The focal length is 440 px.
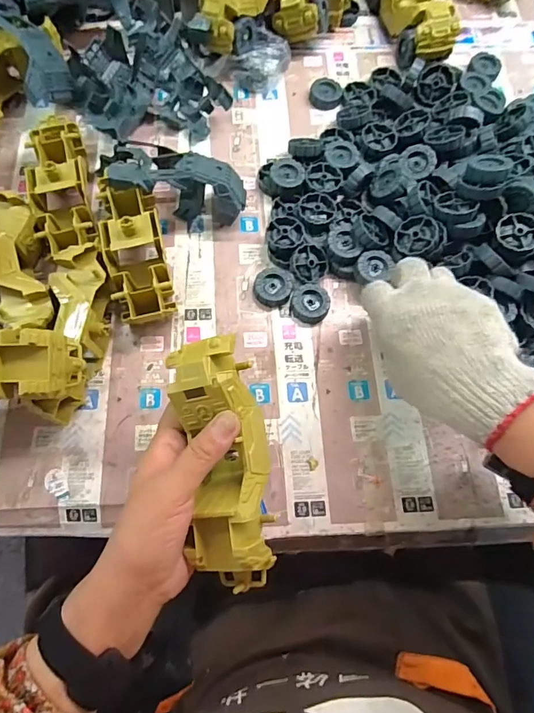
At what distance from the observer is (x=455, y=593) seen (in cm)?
43.2

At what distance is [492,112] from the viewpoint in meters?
0.517

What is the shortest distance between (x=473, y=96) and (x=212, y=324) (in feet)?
1.302

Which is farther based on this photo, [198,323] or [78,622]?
[198,323]

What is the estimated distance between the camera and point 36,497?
374 millimetres

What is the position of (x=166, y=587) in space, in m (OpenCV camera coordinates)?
(-0.065, 0.148, 0.273)

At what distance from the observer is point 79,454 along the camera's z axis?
0.386m

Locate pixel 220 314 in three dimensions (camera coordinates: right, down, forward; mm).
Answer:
(-48, -42, 441)

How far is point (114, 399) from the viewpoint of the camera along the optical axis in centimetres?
40.5

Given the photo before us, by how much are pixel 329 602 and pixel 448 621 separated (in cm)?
11.1

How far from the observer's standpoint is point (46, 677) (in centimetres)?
24.6

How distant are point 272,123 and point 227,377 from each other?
38.0 centimetres

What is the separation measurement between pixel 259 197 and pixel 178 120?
5.26 inches

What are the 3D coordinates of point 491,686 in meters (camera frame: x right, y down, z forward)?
(0.203, 0.301, 0.410)

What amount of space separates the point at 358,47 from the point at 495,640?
0.691 meters

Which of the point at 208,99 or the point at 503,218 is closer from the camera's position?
the point at 503,218

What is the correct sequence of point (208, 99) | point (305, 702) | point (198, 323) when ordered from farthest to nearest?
1. point (208, 99)
2. point (198, 323)
3. point (305, 702)

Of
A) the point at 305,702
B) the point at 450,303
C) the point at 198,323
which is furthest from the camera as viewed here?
the point at 198,323

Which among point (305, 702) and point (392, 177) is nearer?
point (305, 702)

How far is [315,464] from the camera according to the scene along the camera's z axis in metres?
0.400

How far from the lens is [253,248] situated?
470mm

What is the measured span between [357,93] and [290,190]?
176mm

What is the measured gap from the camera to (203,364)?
0.299 m
